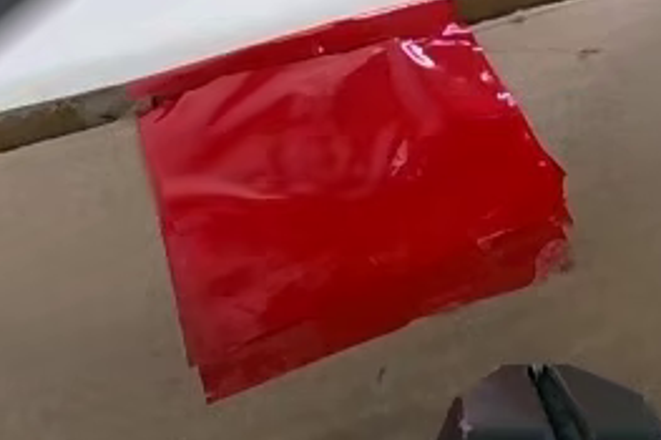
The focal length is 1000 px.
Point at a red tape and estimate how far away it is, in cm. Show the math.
Position in the image: (353, 179)
Edges: (166, 244), (527, 124)
Span in the image = √((527 - 166)² + (244 - 124)²) = 380 px
Real span ≈ 4.7 cm
Depth = focal length · real span / span in the image = 1000 · 4.7 / 380 = 12.4 cm
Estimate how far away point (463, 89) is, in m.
0.132
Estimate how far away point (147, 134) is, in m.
0.131
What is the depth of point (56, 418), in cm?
10.8
